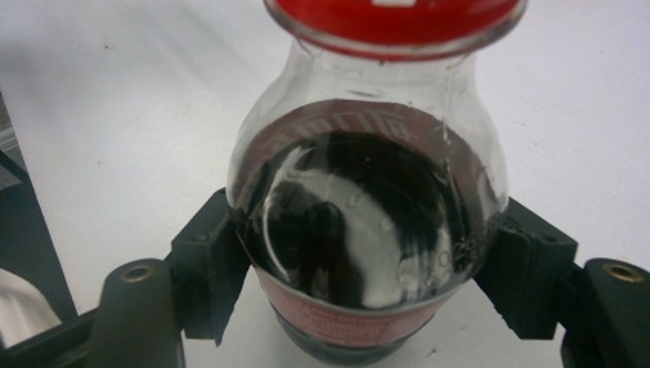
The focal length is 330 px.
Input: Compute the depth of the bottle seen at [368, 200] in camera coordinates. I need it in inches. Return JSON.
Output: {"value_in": 2.5}
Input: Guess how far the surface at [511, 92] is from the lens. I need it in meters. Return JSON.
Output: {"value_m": 0.235}
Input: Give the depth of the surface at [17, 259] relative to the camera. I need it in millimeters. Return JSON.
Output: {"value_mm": 253}
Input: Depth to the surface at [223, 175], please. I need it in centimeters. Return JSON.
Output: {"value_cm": 20.3}
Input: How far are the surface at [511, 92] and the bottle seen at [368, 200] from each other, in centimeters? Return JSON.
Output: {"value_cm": 22.1}
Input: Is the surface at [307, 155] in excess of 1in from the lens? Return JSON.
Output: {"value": true}
